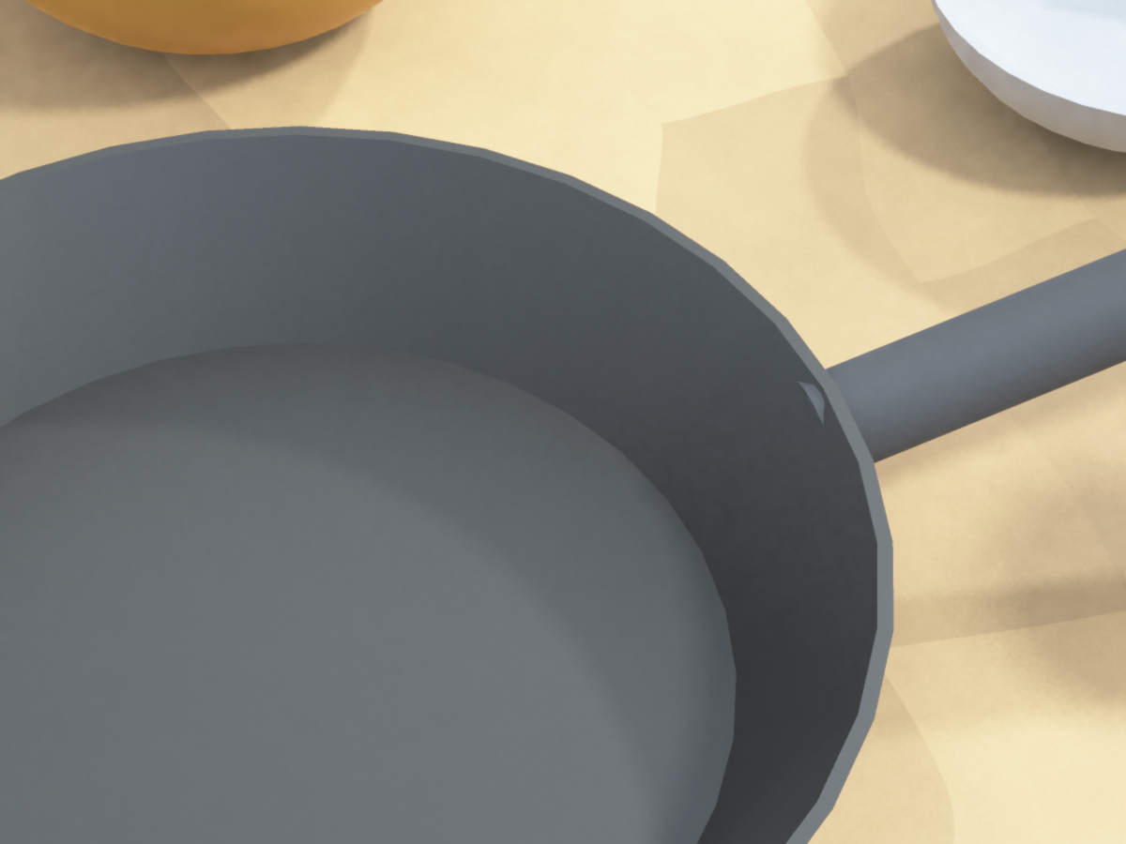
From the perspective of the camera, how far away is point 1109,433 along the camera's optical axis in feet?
1.768

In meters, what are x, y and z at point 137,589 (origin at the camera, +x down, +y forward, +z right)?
(0.035, 0.501, -0.088)

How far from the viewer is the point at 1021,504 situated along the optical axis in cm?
52.4

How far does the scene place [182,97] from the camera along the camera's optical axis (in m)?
0.615

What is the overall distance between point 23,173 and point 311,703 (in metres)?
0.136

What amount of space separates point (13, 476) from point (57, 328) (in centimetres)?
3.6

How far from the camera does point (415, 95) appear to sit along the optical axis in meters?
0.616

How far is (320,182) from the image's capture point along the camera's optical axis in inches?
21.22

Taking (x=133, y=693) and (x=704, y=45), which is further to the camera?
(x=704, y=45)

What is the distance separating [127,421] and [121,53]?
0.135 meters

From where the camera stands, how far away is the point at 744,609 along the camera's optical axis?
0.492m

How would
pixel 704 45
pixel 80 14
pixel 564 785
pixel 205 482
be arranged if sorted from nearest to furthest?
pixel 564 785 < pixel 205 482 < pixel 80 14 < pixel 704 45

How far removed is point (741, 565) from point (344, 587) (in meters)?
0.082

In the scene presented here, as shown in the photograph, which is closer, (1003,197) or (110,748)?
(110,748)

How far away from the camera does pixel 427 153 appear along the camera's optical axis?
0.534 metres

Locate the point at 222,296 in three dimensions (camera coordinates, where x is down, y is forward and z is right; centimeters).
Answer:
(-2.8, 54.5, -7.6)

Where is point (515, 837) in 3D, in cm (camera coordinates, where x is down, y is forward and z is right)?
(7.9, 46.0, -0.9)

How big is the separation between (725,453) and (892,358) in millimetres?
42

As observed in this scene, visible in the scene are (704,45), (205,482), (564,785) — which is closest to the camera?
(564,785)

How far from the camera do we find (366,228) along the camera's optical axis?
1.776ft

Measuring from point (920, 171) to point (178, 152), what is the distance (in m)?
0.184

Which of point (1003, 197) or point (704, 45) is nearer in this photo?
point (1003, 197)

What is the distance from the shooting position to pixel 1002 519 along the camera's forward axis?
0.521 meters
